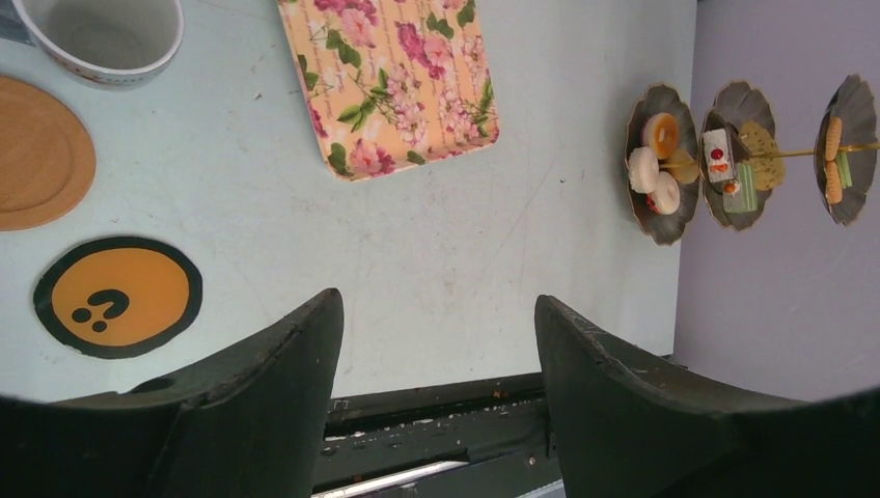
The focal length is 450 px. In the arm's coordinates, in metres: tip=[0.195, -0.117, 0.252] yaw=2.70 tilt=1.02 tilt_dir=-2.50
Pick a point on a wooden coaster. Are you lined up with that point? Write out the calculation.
Wooden coaster: at (47, 149)
Spot straight below the gripper: (244, 264)
Error right in the image ≈ -0.114 m
Error up in the image ≈ 0.075 m
Image right, in the arm's axes = (cos(yaw), sin(yaw)) = (cos(2.70), sin(2.70)) = (-0.904, 0.427)
Image up, in the arm's axes = (-sin(yaw), cos(yaw)) = (-0.427, -0.904)
Move = error right × image right + error up × image up = -0.114 × (-0.904, 0.427) + 0.075 × (-0.427, -0.904) = (0.071, -0.116) m
Target = tip + move = (0.195, -0.117) + (0.071, -0.116) = (0.266, -0.233) m
Distance to move = √(0.071² + (-0.116)²) = 0.136 m
Lined up (within 0.02 m)? 0.136 ≥ 0.02, so no
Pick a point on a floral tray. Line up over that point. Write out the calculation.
Floral tray: at (395, 82)
Spot straight below the gripper: (244, 264)
Error right in the image ≈ 0.137 m
Error up in the image ≈ 0.167 m
Image right, in the arm's axes = (cos(yaw), sin(yaw)) = (cos(2.70), sin(2.70)) = (-0.904, 0.427)
Image up, in the arm's axes = (-sin(yaw), cos(yaw)) = (-0.427, -0.904)
Move = error right × image right + error up × image up = 0.137 × (-0.904, 0.427) + 0.167 × (-0.427, -0.904) = (-0.195, -0.092) m
Target = tip + move = (0.195, -0.117) + (-0.195, -0.092) = (0.000, -0.209) m
Distance to move = √((-0.195)² + (-0.092)²) = 0.216 m
Lined up already (within 0.02 m)? 0.216 ≥ 0.02, so no
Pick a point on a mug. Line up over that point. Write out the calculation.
Mug: at (111, 38)
Spot straight below the gripper: (244, 264)
Error right in the image ≈ -0.082 m
Error up in the image ≈ 0.148 m
Image right, in the arm's axes = (cos(yaw), sin(yaw)) = (cos(2.70), sin(2.70)) = (-0.904, 0.427)
Image up, in the arm's axes = (-sin(yaw), cos(yaw)) = (-0.427, -0.904)
Move = error right × image right + error up × image up = -0.082 × (-0.904, 0.427) + 0.148 × (-0.427, -0.904) = (0.011, -0.169) m
Target = tip + move = (0.195, -0.117) + (0.011, -0.169) = (0.206, -0.286) m
Distance to move = √(0.011² + (-0.169)²) = 0.169 m
Lined up already (within 0.02 m)? 0.169 ≥ 0.02, so no
